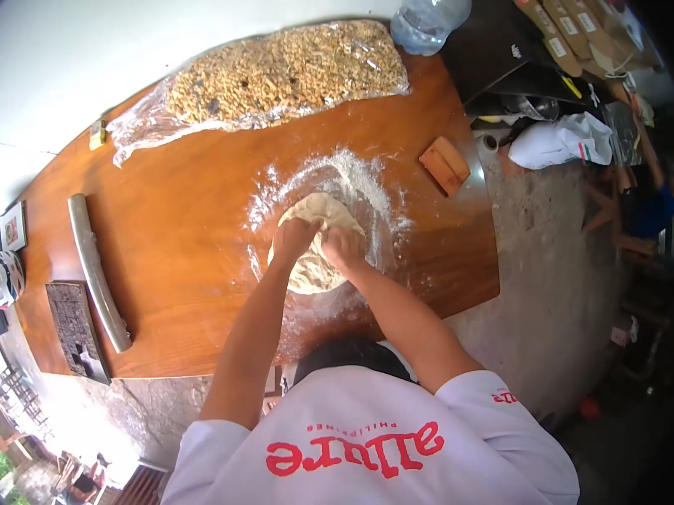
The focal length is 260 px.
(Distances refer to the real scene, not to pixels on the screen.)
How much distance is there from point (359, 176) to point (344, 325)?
1.237ft

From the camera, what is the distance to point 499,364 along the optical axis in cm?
162.3

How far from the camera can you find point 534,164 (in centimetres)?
137.2

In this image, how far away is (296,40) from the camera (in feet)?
1.592

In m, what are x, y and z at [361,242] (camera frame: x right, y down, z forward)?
(0.054, -0.021, 0.567)

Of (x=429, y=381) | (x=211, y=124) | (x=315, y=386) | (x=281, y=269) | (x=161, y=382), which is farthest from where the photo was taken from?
(x=161, y=382)

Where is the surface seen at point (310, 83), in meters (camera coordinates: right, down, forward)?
(-0.055, -0.408, 0.527)

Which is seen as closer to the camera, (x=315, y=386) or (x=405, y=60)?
(x=315, y=386)

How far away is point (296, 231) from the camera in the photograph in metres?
0.512

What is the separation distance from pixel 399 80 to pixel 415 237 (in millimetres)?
418

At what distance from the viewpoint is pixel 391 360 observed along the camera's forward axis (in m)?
0.488

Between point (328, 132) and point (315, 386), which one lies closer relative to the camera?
point (315, 386)

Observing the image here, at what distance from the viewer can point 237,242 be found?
60.2cm

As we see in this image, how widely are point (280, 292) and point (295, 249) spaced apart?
9.6 centimetres

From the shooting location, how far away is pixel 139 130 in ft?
1.690

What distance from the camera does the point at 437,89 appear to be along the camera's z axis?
59.7cm

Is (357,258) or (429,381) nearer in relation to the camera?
(429,381)

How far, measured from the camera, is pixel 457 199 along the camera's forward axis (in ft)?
2.115

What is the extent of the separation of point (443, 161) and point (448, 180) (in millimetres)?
50

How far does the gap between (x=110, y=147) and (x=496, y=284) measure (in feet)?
4.160

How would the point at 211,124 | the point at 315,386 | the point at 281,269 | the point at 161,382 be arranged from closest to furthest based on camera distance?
the point at 315,386 → the point at 281,269 → the point at 211,124 → the point at 161,382

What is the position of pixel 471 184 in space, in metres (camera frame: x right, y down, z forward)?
(0.379, -0.188, 0.638)

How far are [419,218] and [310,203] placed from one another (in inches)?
11.11
